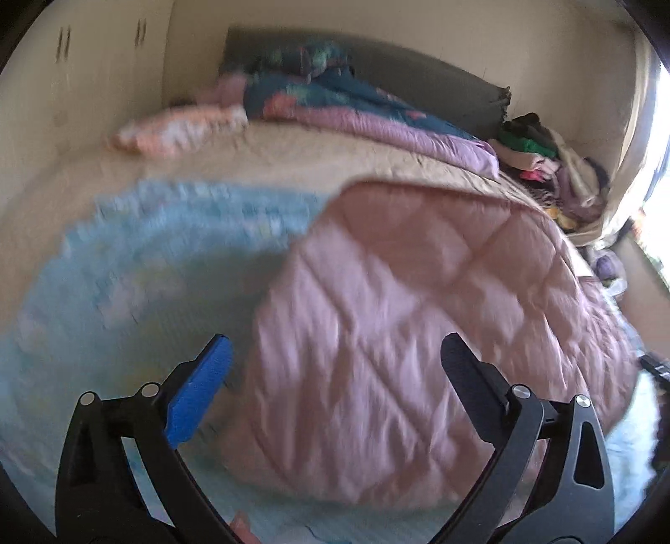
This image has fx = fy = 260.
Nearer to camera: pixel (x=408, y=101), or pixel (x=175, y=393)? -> Pixel (x=175, y=393).
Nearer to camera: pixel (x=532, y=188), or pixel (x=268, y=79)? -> Pixel (x=268, y=79).
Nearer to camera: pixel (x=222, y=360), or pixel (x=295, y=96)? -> Pixel (x=222, y=360).
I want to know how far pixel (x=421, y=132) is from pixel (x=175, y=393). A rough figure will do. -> 118 centimetres.
